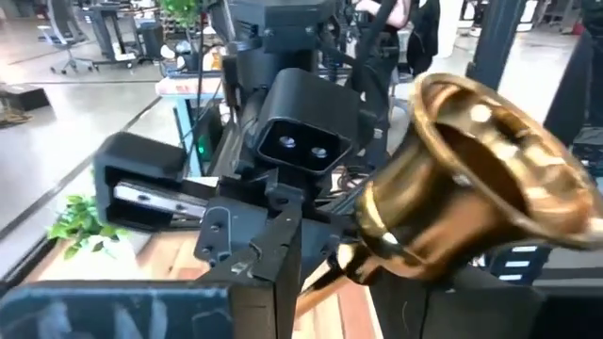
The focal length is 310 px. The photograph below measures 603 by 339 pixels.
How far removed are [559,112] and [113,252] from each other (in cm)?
89.1

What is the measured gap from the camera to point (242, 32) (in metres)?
0.188

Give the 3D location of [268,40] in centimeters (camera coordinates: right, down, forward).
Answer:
(-2.1, -8.0, 18.6)

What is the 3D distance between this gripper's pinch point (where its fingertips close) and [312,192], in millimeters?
73

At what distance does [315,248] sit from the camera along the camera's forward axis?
0.170 m

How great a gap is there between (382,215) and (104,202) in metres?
0.154

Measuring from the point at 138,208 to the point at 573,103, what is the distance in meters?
0.755

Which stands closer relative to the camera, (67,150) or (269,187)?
(269,187)

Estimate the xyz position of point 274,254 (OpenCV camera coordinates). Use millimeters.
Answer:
(-7, 19, 70)

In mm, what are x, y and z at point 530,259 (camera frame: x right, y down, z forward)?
(481, 185, 637)

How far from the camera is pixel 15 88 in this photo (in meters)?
3.463

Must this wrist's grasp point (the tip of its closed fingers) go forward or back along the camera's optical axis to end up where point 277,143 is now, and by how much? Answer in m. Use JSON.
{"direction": "forward", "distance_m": 0.049}

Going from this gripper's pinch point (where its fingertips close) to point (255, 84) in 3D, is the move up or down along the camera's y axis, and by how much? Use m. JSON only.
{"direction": "up", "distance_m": 0.078}

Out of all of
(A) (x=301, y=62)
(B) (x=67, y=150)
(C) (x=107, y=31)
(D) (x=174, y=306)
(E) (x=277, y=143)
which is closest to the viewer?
(D) (x=174, y=306)

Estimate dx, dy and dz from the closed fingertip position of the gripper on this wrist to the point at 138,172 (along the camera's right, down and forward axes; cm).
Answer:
(-9.7, -1.8, 4.9)

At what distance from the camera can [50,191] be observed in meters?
2.183

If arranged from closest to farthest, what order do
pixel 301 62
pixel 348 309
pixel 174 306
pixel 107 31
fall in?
pixel 174 306, pixel 301 62, pixel 348 309, pixel 107 31

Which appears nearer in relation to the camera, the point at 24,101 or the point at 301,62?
the point at 301,62

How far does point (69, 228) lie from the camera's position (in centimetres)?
44.9

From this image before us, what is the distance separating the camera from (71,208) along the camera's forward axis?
1.481 feet

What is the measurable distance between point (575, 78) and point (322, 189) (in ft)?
2.153

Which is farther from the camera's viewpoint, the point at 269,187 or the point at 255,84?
the point at 255,84

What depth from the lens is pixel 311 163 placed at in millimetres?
169

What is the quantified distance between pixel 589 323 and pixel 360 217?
4.7 centimetres

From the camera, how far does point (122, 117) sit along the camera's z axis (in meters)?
3.366

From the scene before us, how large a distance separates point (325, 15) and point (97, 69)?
5.977 meters

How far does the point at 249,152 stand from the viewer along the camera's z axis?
0.171 meters
